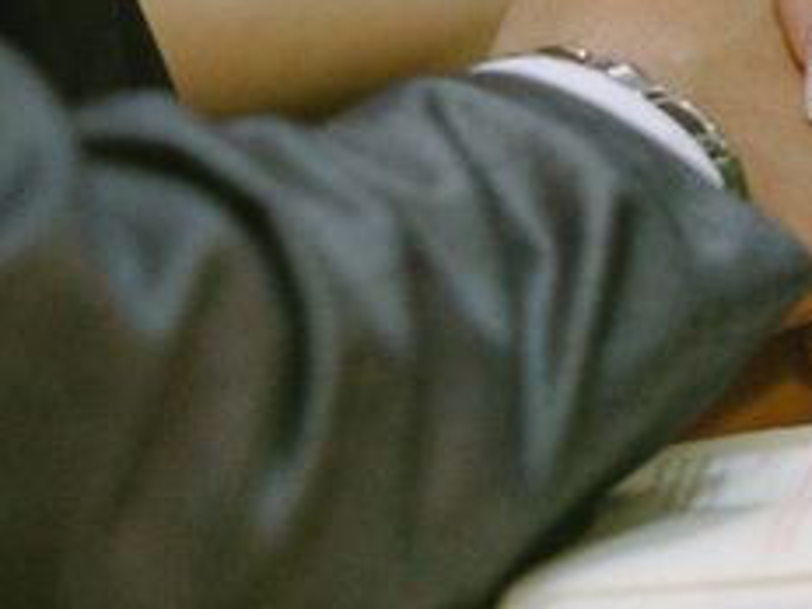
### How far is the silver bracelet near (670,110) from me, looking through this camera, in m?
approximately 0.973 m

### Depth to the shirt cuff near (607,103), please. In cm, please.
approximately 96.0 cm

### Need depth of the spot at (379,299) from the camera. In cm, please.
approximately 85.1 cm

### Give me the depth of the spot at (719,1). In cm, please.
approximately 106.6 cm

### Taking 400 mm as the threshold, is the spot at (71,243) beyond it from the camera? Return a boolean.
true

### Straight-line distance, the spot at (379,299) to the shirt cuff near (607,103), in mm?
approximately 119 mm

